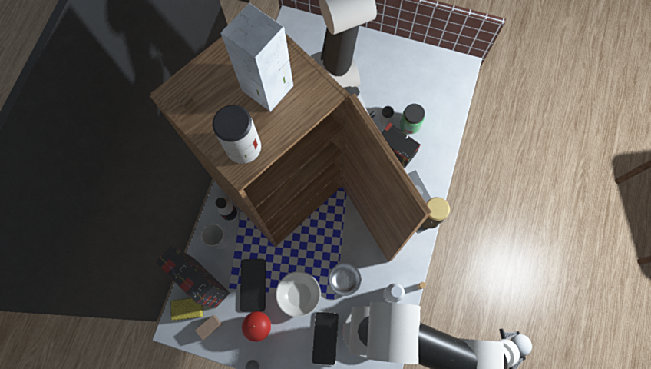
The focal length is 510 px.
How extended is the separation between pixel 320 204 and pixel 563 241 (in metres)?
1.36

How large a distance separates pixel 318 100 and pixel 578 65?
2106 mm

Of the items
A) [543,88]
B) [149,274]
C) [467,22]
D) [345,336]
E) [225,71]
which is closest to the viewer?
[225,71]

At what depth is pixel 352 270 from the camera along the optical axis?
5.012 ft

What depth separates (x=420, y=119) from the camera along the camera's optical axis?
156.7 centimetres

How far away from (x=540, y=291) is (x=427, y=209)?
1.62 metres

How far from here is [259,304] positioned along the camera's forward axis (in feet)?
4.93

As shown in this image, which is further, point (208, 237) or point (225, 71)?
point (208, 237)

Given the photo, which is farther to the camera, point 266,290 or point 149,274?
point 149,274

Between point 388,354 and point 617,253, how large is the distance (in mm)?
1756

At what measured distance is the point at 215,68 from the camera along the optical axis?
101.5 cm

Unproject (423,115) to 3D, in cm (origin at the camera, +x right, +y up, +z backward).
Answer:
(29.9, 21.0, -157.0)

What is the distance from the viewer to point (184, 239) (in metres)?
2.32

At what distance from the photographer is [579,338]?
2.23m

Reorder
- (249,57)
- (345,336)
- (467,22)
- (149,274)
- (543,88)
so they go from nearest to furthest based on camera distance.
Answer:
(249,57) → (345,336) → (467,22) → (149,274) → (543,88)

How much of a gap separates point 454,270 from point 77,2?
1.81 m

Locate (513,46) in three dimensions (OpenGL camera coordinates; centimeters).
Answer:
(96.4, 70.5, -263.3)

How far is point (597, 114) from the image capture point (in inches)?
99.34

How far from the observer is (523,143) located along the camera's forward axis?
248.7 cm

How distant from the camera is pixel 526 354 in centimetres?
135.4

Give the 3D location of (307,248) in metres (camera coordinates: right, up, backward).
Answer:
(-0.055, -0.194, -1.557)

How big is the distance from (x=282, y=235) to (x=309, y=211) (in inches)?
4.30
